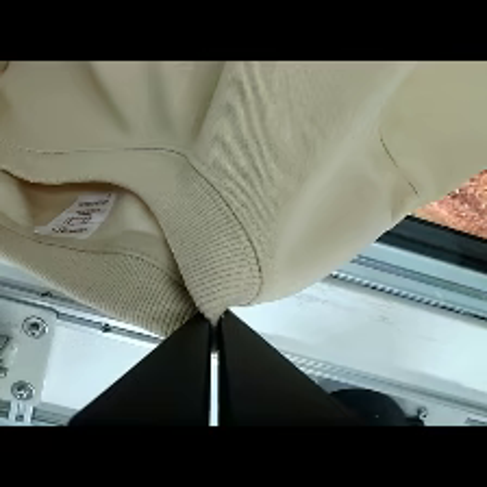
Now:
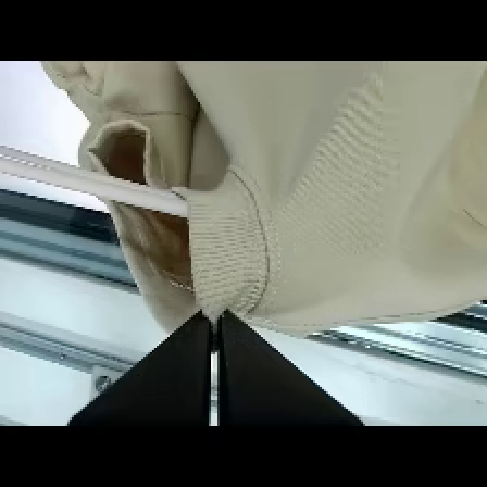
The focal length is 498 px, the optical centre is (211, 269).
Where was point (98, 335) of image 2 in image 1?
out of view
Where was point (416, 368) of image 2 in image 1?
[330, 286]
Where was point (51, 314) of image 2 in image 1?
out of view
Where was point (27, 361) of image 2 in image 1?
out of view
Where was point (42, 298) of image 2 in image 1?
out of view
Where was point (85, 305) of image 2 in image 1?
out of view
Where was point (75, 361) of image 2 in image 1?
out of view
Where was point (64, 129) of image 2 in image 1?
out of view
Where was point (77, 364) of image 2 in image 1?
out of view
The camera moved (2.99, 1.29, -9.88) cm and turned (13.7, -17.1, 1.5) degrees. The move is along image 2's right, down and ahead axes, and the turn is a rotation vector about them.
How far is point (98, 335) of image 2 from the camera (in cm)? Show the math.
Match in image 1: out of view, so can't triangulate
Depth by eye: about 54.4 cm
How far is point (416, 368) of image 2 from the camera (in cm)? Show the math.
Match in image 1: (330, 286)
Lens distortion: small
Corrected for the turn = (330, 286) rotated by (-13.7, 17.1, -1.5) degrees = (517, 414)
Disparity in x = 517 - 416 = 101 px
Pixels from centre = 517 - 211 = 306 px
Depth = (focal length * move right - pixels from centre * move ahead) / disparity = (498 * 2.99 - 306 * (-9.88)) / 101 = (1489.02 - (-3023.28)) / 101 = 4512.3 / 101 = 44.7 cm
